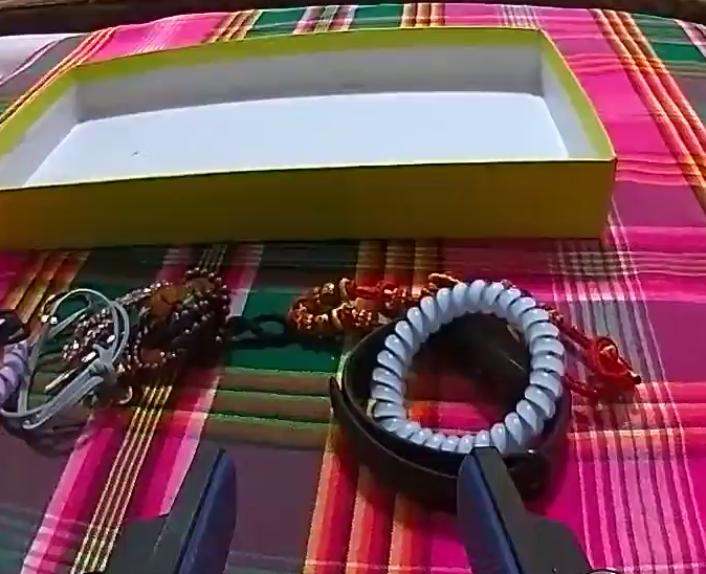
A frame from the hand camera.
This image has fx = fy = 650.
Work out which of point [484, 181] and point [168, 447] is closer to the camera.
=> point [168, 447]
Give me the depth of point [618, 201]. Give it in inches. Round it.
=> 10 in
I want to know how far point [405, 544] is from the camera. Give it in inches. Round it.
=> 6 in
If I'm looking through this camera, how far away is point [482, 454]? Give it in inches. Round it.
=> 4 in
